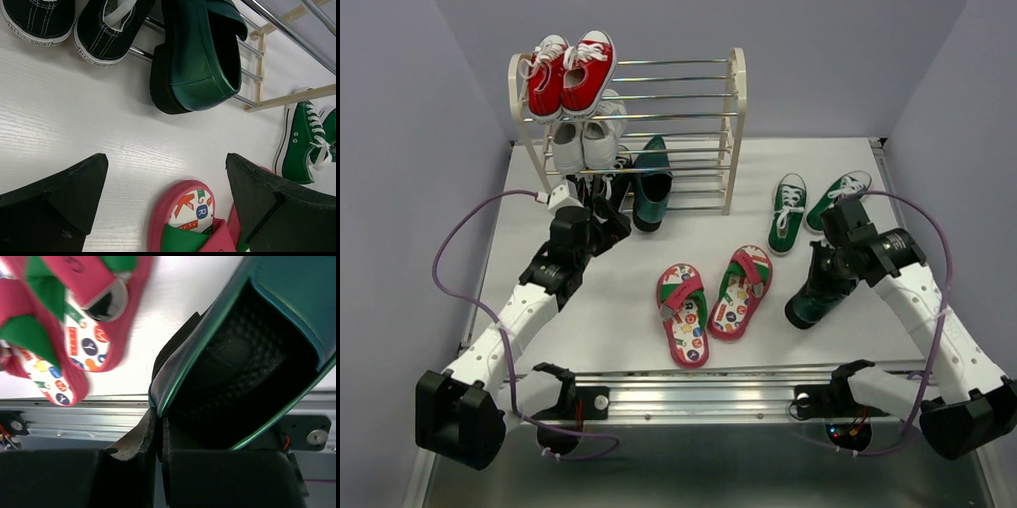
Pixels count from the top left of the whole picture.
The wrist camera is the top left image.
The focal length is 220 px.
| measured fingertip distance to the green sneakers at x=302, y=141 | 43 centimetres. |
